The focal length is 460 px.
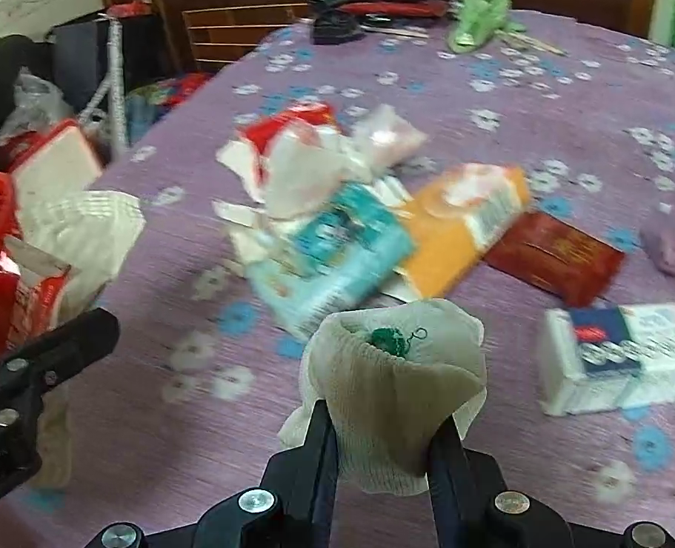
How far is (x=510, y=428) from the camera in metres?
0.182

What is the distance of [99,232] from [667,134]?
0.456 metres

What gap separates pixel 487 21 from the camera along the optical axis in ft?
1.629

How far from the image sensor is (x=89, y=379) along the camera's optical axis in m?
0.232

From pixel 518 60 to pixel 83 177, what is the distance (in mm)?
790

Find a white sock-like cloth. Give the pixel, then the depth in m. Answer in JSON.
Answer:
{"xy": [397, 386], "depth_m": 0.098}

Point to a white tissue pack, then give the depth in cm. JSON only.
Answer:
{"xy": [627, 356], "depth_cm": 15.8}

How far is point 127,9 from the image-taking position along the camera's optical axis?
103.6 centimetres

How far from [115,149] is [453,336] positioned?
98.5 centimetres

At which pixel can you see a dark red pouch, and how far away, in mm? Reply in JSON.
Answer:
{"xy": [560, 256], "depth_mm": 207}

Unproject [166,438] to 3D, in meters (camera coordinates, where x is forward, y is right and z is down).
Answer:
(0.202, -0.085, 0.079)

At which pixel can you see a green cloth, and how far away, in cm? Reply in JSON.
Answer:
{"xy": [479, 15], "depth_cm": 49.3}

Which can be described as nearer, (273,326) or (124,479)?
(124,479)

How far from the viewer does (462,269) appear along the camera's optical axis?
23.5 cm

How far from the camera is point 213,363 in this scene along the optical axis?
0.750 feet

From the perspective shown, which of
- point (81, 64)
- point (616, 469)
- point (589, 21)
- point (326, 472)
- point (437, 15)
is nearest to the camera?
point (326, 472)

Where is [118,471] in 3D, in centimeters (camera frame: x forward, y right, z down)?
(19.1, -11.1, 9.5)

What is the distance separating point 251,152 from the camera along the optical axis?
1.008 feet

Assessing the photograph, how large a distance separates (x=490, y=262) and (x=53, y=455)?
0.766ft

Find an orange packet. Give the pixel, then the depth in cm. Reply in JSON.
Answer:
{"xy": [464, 223], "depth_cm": 23.1}

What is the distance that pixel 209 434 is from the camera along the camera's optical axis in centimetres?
20.1

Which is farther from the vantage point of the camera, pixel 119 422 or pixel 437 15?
pixel 437 15
